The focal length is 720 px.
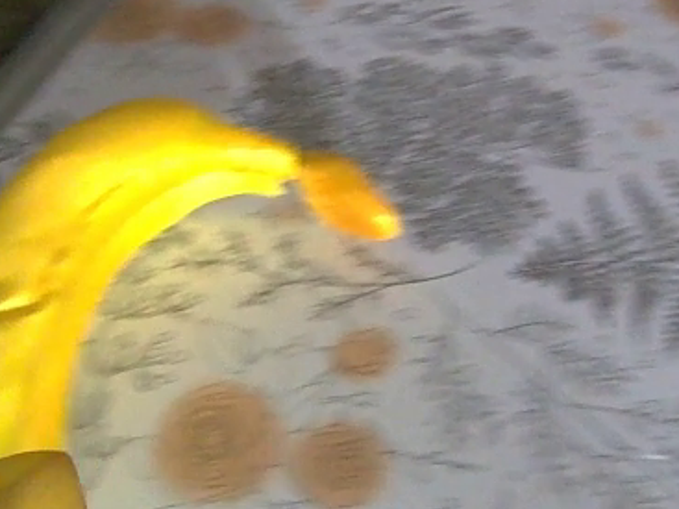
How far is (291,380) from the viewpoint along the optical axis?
0.25 meters

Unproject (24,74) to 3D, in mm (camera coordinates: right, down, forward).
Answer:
(-146, -85, 352)

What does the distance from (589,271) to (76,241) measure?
0.18 meters

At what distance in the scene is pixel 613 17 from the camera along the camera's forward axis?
342 millimetres

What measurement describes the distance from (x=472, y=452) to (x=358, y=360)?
0.165 feet

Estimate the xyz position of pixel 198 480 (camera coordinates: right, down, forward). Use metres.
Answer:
(-0.043, 0.071, 0.237)

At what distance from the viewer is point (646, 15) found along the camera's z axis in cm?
34.1

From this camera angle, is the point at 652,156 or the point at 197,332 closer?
the point at 197,332

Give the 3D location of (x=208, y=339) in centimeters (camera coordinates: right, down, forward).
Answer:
(-4.5, 3.0, 26.3)

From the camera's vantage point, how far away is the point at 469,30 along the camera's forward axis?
1.122 feet

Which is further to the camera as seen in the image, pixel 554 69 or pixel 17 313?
pixel 554 69

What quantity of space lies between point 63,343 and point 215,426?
5.5 centimetres

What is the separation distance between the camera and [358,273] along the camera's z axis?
27.4cm

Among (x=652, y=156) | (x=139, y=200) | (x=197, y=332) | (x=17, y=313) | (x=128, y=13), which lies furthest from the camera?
(x=128, y=13)

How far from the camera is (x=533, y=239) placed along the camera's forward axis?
0.28 m

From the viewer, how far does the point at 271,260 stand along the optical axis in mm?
279

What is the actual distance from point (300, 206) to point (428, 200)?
0.05 metres

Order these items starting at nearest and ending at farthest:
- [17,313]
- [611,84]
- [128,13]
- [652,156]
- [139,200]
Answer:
[17,313], [139,200], [652,156], [611,84], [128,13]

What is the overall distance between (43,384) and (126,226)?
56 millimetres

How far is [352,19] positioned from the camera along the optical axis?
0.35 metres

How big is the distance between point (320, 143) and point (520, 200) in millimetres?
88

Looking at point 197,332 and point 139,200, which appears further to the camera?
point 197,332

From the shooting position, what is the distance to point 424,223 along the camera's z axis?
284mm
